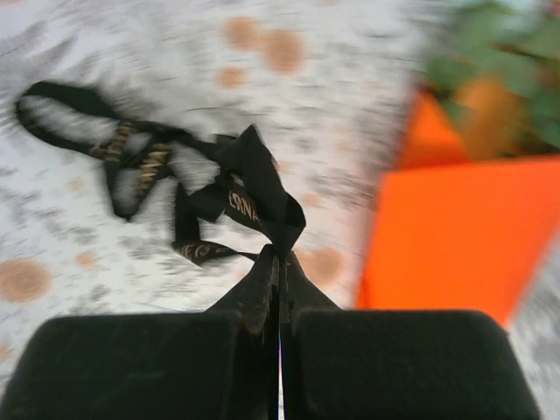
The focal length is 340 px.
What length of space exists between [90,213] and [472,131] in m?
0.39

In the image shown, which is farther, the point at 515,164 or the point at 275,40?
the point at 515,164

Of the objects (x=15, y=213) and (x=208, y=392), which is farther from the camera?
(x=15, y=213)

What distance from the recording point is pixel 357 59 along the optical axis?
33.5 cm

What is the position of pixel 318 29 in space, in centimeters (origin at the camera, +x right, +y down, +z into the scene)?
(3.9, -16.9, 31.8)

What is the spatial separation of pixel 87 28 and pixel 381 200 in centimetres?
28.4

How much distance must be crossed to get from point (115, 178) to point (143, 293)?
0.370ft

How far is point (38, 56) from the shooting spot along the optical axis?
0.26 metres

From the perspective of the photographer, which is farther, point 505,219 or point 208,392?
point 505,219

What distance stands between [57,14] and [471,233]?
43.1 centimetres

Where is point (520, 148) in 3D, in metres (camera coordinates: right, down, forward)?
(0.265, -0.068, 0.369)

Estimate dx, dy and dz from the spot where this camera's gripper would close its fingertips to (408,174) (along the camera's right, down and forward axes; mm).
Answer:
(118, -51, 161)

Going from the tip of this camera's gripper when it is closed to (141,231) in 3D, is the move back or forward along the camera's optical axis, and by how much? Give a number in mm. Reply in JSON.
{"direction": "forward", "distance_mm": 162}

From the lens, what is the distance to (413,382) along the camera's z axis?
0.096 ft

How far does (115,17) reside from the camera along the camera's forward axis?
0.885 ft

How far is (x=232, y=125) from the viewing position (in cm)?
31.4

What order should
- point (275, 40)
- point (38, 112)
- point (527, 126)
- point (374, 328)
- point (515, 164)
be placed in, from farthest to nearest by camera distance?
point (527, 126) → point (515, 164) → point (275, 40) → point (38, 112) → point (374, 328)

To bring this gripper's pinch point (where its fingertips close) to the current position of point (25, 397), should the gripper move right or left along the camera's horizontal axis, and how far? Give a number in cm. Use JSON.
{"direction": "left", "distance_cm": 2.3}

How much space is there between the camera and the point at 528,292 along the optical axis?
1.587ft

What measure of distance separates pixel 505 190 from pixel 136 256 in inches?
14.80

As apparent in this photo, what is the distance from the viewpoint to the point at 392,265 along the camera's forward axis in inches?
13.86

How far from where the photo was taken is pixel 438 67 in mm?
340

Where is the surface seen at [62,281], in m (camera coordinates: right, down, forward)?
(-0.190, 0.063, 0.301)

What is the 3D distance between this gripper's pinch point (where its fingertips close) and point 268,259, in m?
0.03

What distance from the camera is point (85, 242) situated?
0.30 meters

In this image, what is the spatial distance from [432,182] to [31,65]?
35.3cm

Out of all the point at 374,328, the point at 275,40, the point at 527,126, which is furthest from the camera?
the point at 527,126
